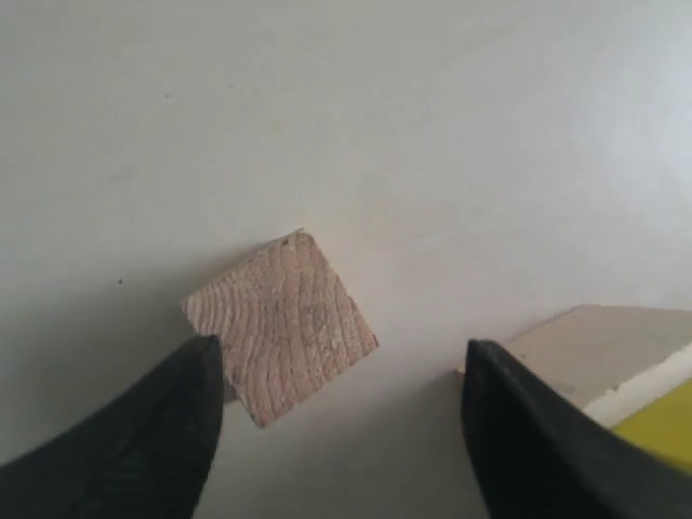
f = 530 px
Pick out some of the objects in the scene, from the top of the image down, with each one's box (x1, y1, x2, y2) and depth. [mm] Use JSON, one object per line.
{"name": "wooden block", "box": [182, 231, 377, 427], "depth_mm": 174}
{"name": "wooden block", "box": [506, 305, 692, 427], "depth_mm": 191}

